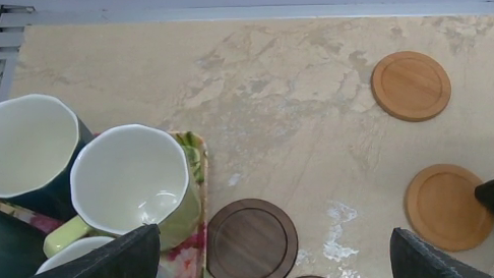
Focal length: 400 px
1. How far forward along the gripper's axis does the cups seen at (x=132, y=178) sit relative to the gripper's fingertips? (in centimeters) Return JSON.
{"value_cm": 13.8}
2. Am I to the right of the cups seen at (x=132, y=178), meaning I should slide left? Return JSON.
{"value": true}
